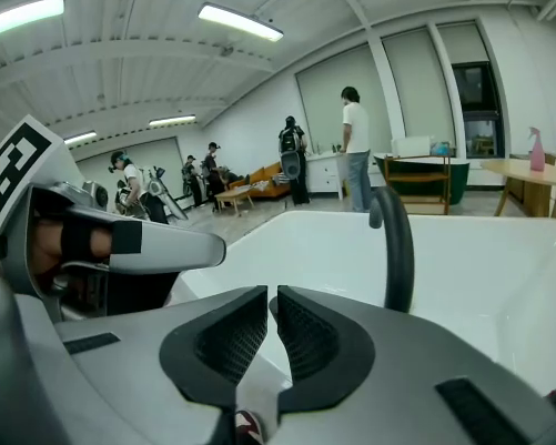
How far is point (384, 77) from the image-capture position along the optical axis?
5.714ft

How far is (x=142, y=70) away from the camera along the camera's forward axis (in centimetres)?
146.8

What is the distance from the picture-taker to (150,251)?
0.096 metres

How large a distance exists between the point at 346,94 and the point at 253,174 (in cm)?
293.7

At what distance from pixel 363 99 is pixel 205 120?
4424mm

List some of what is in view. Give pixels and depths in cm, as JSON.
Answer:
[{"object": "spout", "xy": [400, 246], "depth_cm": 11.1}]

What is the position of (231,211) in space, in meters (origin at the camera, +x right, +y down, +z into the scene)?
(-0.976, -0.222, 3.429)

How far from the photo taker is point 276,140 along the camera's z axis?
3505 millimetres

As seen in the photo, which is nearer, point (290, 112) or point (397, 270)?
point (397, 270)

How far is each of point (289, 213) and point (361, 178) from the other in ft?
4.169

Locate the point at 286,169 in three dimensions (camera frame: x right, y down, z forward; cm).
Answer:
(14.7, -87.0, 264.6)

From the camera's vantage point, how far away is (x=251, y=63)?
6.817 ft

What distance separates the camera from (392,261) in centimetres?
11.1

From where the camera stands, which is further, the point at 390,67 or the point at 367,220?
the point at 390,67

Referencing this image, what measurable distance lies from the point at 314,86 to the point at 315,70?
0.999ft

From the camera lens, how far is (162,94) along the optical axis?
2.396 meters

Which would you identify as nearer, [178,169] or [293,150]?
[293,150]

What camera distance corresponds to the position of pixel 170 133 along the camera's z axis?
13.496 ft
